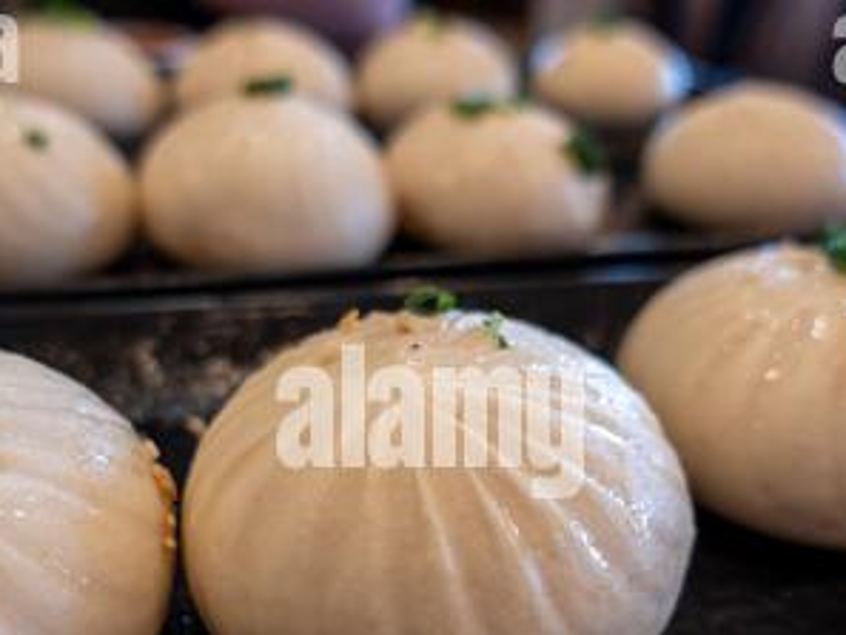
Please compare the surface at (160, 405) and the steamed bun at pixel (437, 542) and say which is nearer to the camera. -> steamed bun at pixel (437, 542)
What's the range from the camera to the surface at (713, 465), in centimeters? Number only. -> 26.7
How far back from the lens is the surface at (816, 311), in centimeters? Number only. -> 26.5
Report the depth value at the surface at (767, 565). [centimeters] Number only. -> 26.6
